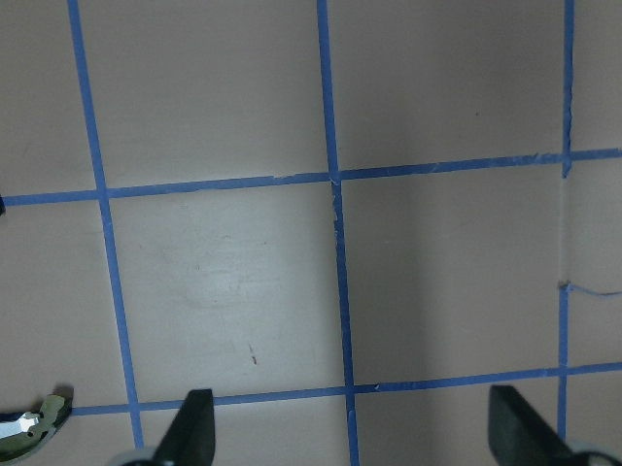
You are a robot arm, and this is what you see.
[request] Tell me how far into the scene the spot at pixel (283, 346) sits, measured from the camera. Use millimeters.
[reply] about 494 millimeters
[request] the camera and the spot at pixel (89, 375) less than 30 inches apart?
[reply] yes
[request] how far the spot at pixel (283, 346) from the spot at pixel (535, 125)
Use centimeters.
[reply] about 35.2 centimeters
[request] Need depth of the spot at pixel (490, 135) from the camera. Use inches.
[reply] about 18.2 inches
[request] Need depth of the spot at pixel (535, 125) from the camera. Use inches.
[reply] about 18.2 inches
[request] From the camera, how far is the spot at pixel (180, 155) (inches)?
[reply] about 17.9 inches
